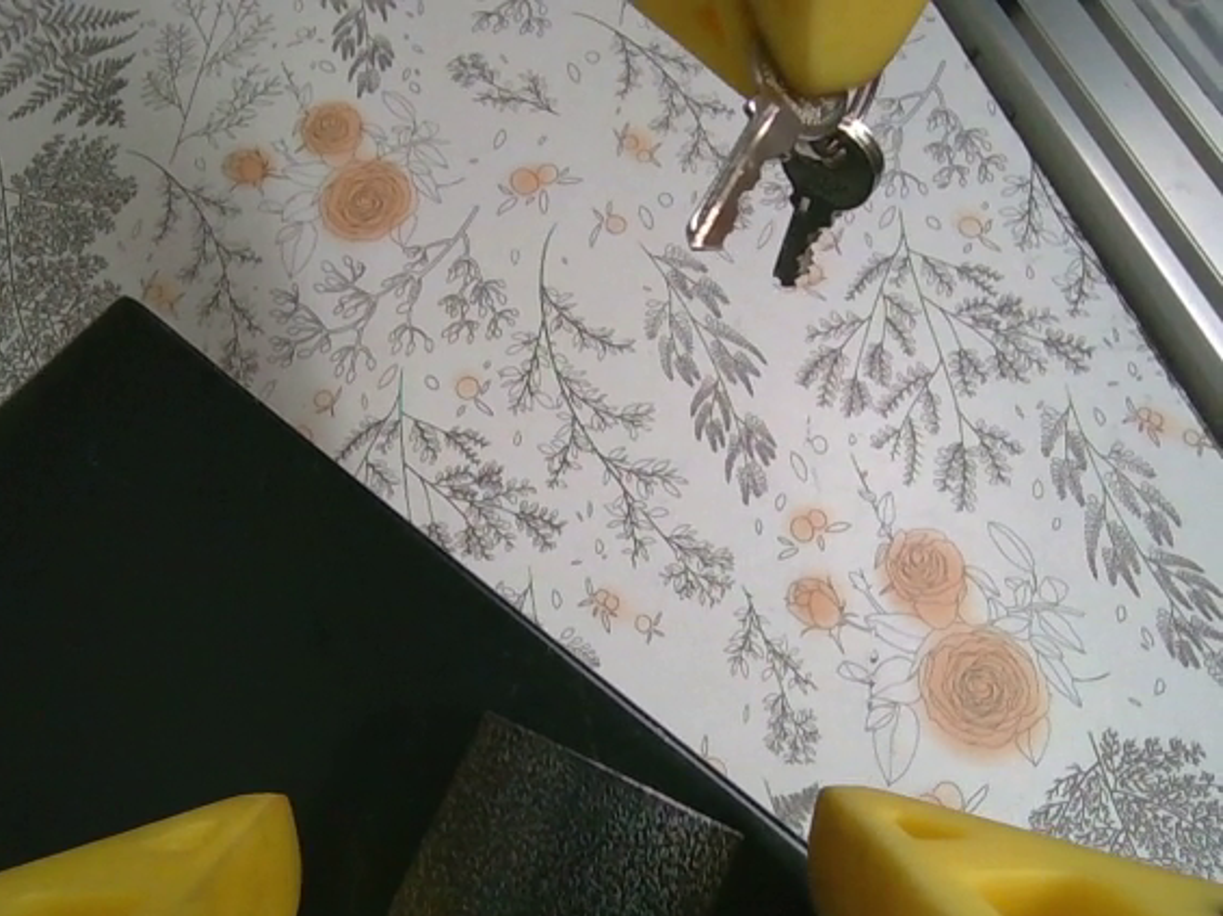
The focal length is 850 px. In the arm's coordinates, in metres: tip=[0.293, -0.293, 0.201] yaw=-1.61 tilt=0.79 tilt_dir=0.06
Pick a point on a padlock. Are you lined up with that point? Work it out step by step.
Padlock: at (566, 880)
Where the gripper would land if it went straight down: (553, 829)
Offset right in the picture ≈ 0.001 m
Offset up in the picture ≈ -0.005 m
Picture right, in the arm's axes = (cos(yaw), sin(yaw)) = (cos(-1.61), sin(-1.61)) = (-0.039, -0.999)
Picture up, in the arm's axes = (-sin(yaw), cos(yaw)) = (0.999, -0.039)
Move = offset right · picture right + offset up · picture up = 0.001 · (-0.039, -0.999) + (-0.005) · (0.999, -0.039) = (-0.005, -0.001) m
New position = tip + move = (0.293, -0.293) + (-0.005, -0.001) = (0.288, -0.294) m
Length of the move = √((-0.005)² + (-0.001)²) = 0.005 m
Lined up (within 0.02 m)? 0.005 < 0.02, so yes
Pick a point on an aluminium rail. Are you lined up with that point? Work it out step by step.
Aluminium rail: at (1115, 152)
Where the gripper would land if it went straight down: (553, 829)
Offset right in the picture ≈ 0.207 m
Offset up in the picture ≈ 0.240 m
Picture right, in the arm's axes = (cos(yaw), sin(yaw)) = (cos(-1.61), sin(-1.61)) = (-0.039, -0.999)
Picture up, in the arm's axes = (-sin(yaw), cos(yaw)) = (0.999, -0.039)
Move = offset right · picture right + offset up · picture up = 0.207 · (-0.039, -0.999) + 0.240 · (0.999, -0.039) = (0.232, -0.216) m
New position = tip + move = (0.293, -0.293) + (0.232, -0.216) = (0.525, -0.509) m
Length of the move = √(0.232² + (-0.216)²) = 0.317 m
Lined up (within 0.02 m)? 0.317 ≥ 0.02, so no
